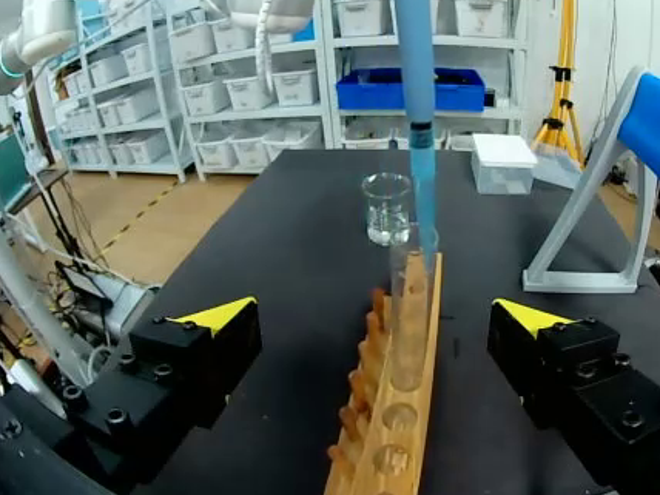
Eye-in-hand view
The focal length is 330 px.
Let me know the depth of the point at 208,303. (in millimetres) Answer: 403
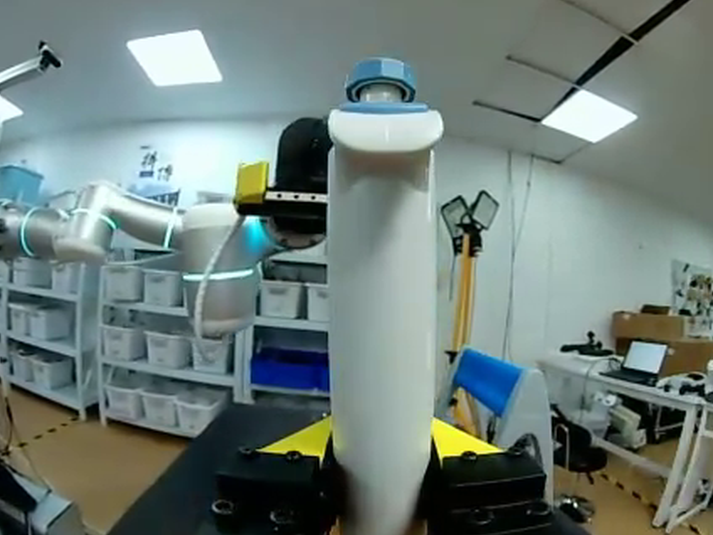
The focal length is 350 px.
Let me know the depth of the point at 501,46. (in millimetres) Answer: 1683
